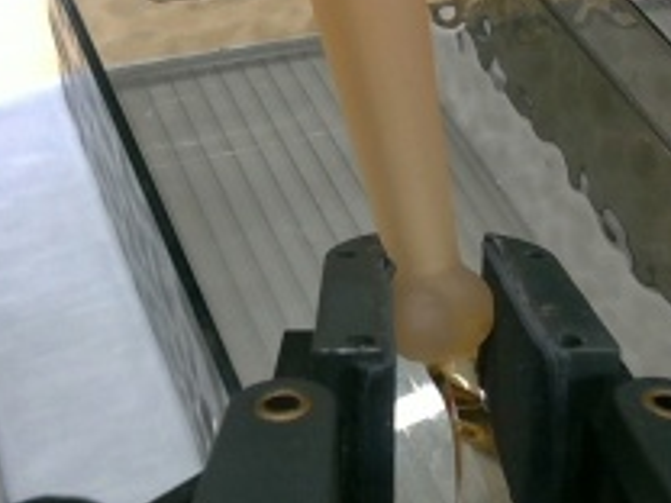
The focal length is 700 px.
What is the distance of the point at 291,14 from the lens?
1.002 feet

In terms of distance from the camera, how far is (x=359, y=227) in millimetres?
265

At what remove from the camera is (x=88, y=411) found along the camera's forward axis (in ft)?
0.69

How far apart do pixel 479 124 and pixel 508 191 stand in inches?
1.25

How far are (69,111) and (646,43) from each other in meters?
0.22

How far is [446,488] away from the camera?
0.695 ft

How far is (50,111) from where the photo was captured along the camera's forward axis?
10.63 inches

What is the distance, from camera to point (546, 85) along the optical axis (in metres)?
0.25

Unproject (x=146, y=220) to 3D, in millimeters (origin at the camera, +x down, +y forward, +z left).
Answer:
(-7, 171, 45)

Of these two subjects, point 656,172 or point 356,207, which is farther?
point 356,207

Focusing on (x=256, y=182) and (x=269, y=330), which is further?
(x=256, y=182)

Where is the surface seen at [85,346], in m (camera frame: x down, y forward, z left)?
(0.029, 0.221, 0.077)

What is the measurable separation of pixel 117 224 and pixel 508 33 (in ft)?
0.52

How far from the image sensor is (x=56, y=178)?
25.3 centimetres

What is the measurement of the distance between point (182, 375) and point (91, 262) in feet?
0.21

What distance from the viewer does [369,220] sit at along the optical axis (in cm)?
26.7

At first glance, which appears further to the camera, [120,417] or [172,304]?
[120,417]
